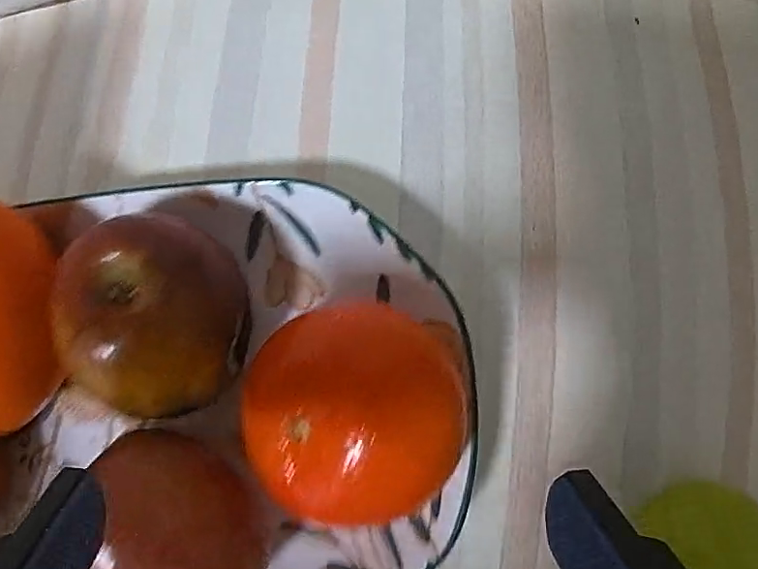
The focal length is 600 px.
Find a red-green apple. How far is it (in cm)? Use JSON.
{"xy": [149, 323], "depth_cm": 16.1}
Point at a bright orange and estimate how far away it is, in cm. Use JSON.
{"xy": [354, 412], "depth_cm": 14.7}
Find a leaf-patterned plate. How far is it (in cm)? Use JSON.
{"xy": [328, 226], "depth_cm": 19.7}
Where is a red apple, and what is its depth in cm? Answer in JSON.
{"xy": [178, 531], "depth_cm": 15.3}
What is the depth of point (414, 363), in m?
0.15
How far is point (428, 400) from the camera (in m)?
0.15
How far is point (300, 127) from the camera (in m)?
0.23
